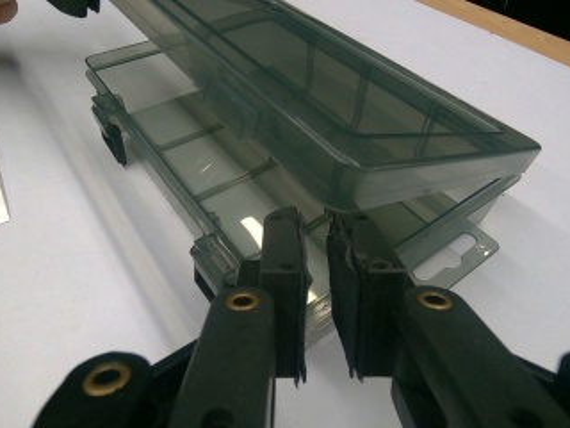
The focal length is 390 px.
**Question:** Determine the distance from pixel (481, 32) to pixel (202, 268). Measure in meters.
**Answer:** Around 0.344 m.

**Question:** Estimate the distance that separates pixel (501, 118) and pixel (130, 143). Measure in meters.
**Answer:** Around 0.238 m, point to point.

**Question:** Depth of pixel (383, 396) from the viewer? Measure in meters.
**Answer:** Around 0.141 m.

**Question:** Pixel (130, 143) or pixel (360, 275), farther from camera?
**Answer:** Pixel (130, 143) is deeper.

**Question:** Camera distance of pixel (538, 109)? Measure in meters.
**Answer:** Approximately 0.269 m.

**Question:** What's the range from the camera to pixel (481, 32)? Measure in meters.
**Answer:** I'd say 0.347 m.

